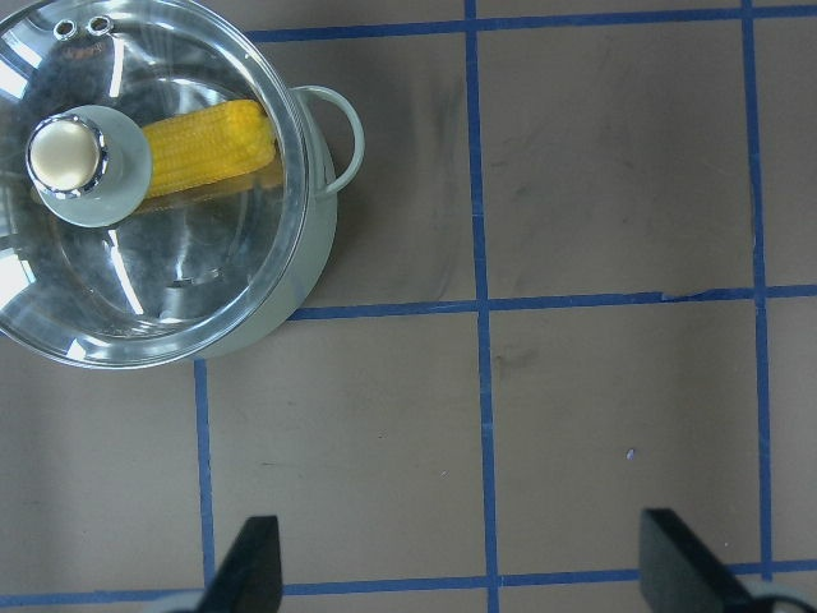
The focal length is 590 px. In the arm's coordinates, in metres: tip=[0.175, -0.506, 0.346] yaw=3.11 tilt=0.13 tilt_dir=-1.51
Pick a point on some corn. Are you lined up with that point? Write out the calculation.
Corn: pixel (217, 143)
Where the gripper would land: (432, 388)
Offset right in the image ≈ -0.148 m
Offset up in the image ≈ 0.180 m
Image right, in the arm's axes = (cos(yaw), sin(yaw)) = (cos(3.11), sin(3.11)) = (-1.000, 0.032)
Image up, in the arm's axes = (-sin(yaw), cos(yaw)) = (-0.032, -1.000)
Move = offset right × image right + offset up × image up = -0.148 × (-1.000, 0.032) + 0.180 × (-0.032, -1.000) = (0.142, -0.185) m
New position = tip + move = (0.175, -0.506) + (0.142, -0.185) = (0.317, -0.691) m
Distance to move = √(0.142² + (-0.185)²) = 0.233 m
Lined up (within 0.02 m)? 0.233 ≥ 0.02, so no
